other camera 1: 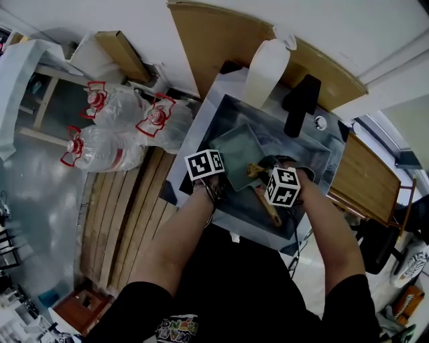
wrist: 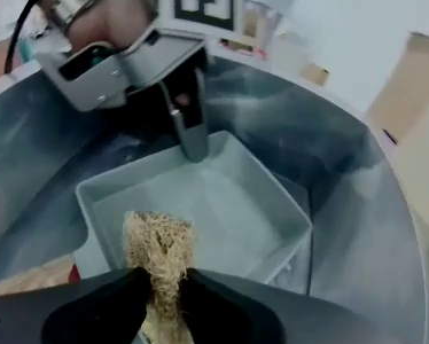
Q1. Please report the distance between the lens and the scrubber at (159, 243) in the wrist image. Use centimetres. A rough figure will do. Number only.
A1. 8

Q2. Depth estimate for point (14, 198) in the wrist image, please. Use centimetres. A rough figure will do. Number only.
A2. 10

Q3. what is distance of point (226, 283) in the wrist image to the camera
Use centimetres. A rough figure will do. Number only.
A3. 6

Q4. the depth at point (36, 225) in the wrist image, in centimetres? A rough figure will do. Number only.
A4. 11

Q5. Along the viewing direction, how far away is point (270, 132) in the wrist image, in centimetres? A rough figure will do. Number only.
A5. 24

